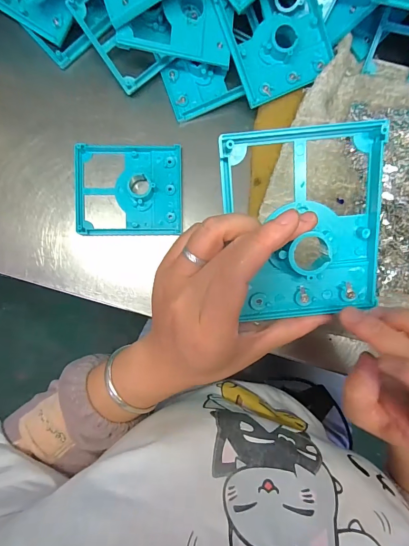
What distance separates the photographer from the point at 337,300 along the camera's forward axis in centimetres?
22.2

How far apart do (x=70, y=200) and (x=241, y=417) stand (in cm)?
29.0

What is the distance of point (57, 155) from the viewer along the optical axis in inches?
15.05

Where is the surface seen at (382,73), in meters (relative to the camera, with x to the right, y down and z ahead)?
(0.199, -0.221, 0.395)

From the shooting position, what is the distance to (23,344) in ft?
4.07

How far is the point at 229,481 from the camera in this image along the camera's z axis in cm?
21.0

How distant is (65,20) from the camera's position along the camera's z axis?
1.220 feet

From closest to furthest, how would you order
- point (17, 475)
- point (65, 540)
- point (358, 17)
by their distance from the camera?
point (65, 540), point (17, 475), point (358, 17)

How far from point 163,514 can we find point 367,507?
0.458 feet

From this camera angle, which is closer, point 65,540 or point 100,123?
point 65,540

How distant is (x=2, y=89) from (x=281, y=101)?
301mm

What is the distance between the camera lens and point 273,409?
1.045 ft

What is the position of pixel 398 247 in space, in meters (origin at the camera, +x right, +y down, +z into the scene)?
(0.207, -0.026, 0.361)

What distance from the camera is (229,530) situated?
192 millimetres

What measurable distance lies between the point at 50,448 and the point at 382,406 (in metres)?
0.26

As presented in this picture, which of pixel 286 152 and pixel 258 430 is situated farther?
pixel 286 152

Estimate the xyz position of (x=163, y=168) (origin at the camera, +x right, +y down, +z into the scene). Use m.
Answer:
(-0.044, -0.112, 0.379)

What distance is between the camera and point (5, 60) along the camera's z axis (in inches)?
15.41

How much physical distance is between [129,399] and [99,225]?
20.6cm

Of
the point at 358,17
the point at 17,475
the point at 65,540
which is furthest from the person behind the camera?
the point at 358,17

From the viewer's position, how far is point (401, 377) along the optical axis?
16.8 cm

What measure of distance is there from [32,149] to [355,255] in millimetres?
349

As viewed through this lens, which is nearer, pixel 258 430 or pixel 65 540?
pixel 65 540
